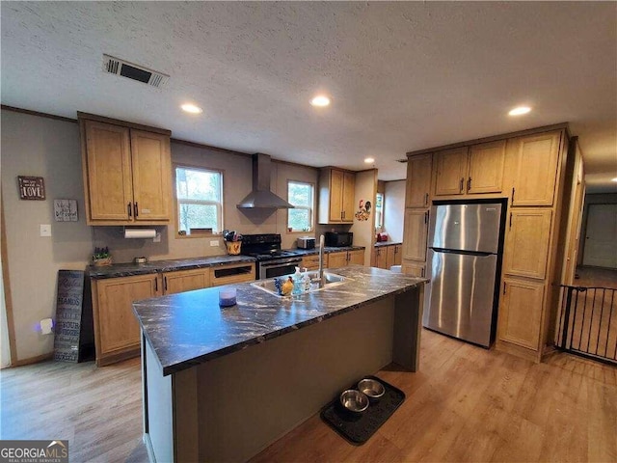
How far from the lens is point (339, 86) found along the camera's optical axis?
1832 mm

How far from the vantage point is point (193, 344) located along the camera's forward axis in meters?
1.13

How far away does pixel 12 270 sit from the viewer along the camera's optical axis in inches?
94.6

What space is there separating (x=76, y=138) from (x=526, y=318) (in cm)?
511

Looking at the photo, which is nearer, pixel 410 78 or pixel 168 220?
pixel 410 78

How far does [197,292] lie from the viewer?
6.25 ft

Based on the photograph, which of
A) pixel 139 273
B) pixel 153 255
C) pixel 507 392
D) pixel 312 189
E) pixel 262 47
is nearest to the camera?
pixel 262 47

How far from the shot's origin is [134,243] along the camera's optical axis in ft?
9.98

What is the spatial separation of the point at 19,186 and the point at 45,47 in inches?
65.2

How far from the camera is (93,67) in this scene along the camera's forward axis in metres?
1.65

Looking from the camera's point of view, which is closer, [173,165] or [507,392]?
[507,392]

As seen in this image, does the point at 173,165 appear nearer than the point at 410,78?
No

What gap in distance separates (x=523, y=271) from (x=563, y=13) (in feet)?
7.86

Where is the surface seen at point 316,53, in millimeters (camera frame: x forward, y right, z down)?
(1471, 47, -1030)

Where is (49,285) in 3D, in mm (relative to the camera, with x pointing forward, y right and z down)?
(2574, -2623, 552)

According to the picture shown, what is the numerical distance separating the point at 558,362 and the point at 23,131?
5.80m

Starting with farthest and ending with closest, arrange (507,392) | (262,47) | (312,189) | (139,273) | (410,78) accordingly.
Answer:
1. (312,189)
2. (139,273)
3. (507,392)
4. (410,78)
5. (262,47)

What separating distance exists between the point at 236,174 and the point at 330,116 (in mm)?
1989

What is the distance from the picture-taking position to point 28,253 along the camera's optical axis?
97.1 inches

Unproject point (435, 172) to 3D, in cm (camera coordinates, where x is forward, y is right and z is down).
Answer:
(336, 168, -78)

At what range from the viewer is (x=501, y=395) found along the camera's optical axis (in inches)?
84.8

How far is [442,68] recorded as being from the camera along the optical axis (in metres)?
1.58

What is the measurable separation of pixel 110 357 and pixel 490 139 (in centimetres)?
464
